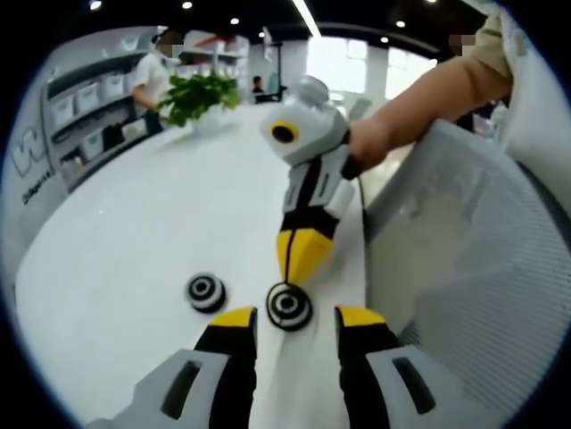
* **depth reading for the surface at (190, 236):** 25.0 cm.
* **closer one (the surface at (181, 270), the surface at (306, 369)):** The surface at (306, 369).
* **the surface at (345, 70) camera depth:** 352.1 cm.
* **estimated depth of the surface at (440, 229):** 16.3 cm.
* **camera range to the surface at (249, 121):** 87.2 cm.
